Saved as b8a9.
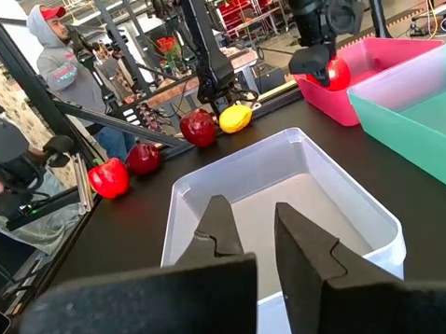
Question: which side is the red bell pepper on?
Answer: Left

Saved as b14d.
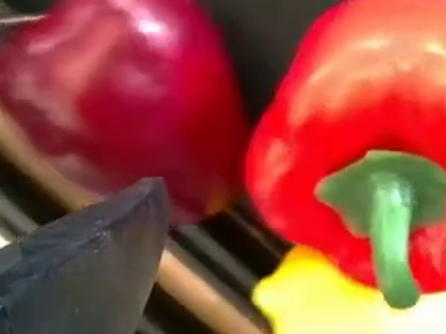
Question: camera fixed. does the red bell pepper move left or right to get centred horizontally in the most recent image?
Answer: Left

